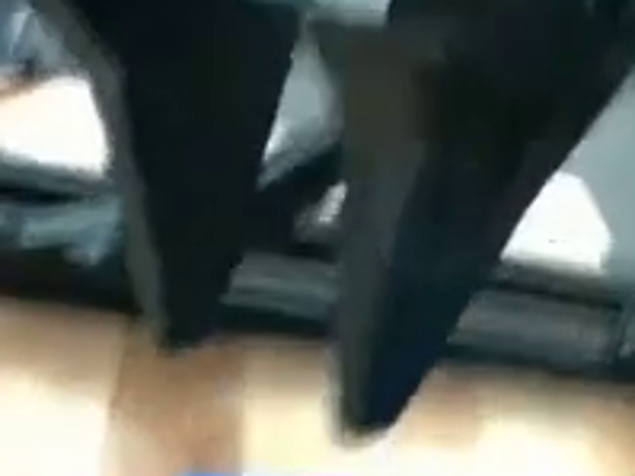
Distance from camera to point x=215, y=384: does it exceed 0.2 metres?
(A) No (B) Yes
B
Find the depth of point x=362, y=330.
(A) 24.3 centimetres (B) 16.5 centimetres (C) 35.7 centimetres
B
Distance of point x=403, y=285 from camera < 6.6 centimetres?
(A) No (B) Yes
A
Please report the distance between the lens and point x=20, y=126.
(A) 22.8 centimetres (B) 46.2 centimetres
B
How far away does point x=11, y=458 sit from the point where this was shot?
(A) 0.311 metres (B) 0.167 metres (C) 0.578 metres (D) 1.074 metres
A
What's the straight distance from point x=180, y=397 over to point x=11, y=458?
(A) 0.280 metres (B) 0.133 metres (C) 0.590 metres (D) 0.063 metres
D
